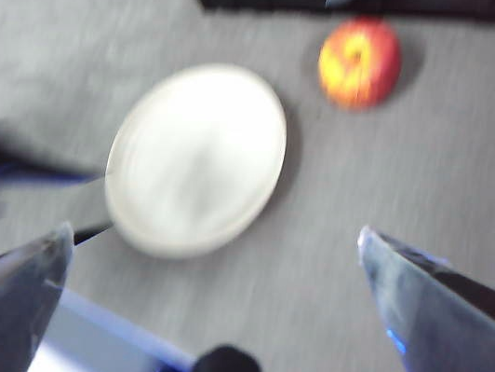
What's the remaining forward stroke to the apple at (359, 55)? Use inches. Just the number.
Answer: 9.9
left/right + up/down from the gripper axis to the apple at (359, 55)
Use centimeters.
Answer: 12.1 right and 2.3 up
